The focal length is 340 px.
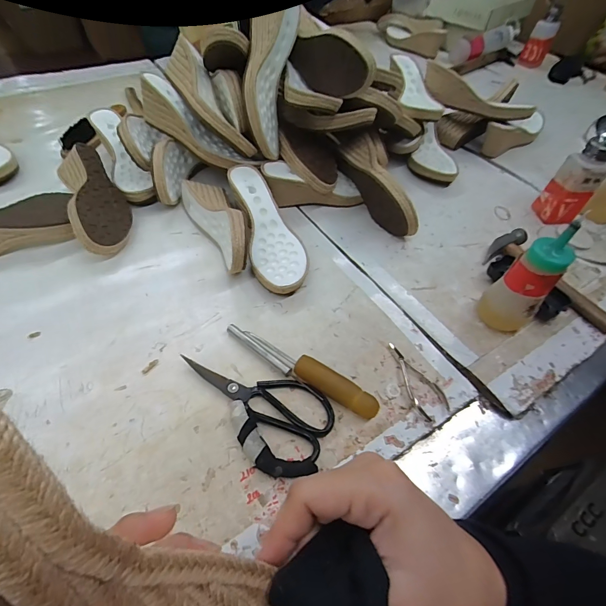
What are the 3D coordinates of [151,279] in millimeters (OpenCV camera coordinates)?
(-221, -33, 494)

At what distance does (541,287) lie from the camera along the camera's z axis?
1.346 feet

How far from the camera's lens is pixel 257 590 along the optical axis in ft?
0.476

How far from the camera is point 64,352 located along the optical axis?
16.21 inches

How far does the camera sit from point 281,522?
0.157 meters

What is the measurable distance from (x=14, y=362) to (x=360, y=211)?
0.554m

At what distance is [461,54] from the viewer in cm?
107.3

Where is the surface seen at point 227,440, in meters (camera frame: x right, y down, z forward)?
(-0.082, 0.149, 0.360)

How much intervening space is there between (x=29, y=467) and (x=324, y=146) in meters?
0.642

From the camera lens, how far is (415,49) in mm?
1090

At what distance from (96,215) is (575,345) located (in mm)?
696

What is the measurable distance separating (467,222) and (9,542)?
2.238 ft

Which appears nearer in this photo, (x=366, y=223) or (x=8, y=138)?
(x=366, y=223)

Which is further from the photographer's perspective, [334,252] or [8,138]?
[8,138]

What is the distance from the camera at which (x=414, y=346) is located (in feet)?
1.502

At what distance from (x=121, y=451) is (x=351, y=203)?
516 millimetres

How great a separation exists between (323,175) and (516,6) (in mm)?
1044

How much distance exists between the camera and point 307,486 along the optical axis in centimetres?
15.8

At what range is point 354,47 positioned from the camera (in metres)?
0.518

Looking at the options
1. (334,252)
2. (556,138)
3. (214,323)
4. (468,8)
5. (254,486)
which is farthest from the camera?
(468,8)

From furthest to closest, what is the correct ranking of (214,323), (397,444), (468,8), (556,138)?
(468,8), (556,138), (214,323), (397,444)

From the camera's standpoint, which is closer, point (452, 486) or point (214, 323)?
point (452, 486)

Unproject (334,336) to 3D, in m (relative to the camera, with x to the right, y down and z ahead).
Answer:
(0.041, 0.045, 0.453)
